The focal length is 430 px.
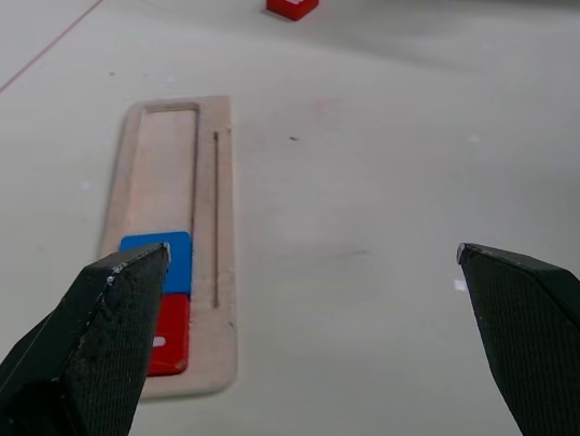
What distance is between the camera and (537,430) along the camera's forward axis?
7.3 cm

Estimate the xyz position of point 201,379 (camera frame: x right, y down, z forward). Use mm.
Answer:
(-32, 58, 150)

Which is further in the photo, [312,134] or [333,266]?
[312,134]

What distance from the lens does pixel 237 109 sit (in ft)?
0.797

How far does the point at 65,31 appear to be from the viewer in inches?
11.46

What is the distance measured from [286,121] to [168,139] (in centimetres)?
6.5

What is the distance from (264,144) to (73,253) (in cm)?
10.8

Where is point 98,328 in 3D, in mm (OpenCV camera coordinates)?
(-30, 17, 64)

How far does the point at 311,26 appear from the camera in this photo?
29.7 centimetres

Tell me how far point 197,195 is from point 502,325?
15.2 cm

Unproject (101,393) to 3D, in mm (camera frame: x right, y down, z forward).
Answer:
(-29, 27, 64)

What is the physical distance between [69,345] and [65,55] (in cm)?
27.5

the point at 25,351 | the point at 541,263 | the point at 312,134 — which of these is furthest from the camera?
the point at 312,134

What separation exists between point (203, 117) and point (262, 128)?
0.035 metres

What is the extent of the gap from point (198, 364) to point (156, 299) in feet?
0.237

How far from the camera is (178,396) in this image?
14.5cm

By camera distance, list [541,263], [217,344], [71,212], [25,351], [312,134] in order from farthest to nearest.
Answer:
[312,134], [71,212], [217,344], [541,263], [25,351]

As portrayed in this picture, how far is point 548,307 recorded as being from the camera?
71mm

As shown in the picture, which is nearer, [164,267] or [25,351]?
[25,351]

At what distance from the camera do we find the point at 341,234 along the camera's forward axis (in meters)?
0.192

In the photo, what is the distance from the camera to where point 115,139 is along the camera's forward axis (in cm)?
22.7

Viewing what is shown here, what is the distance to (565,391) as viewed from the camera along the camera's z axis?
6.7 cm

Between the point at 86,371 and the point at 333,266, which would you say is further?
the point at 333,266
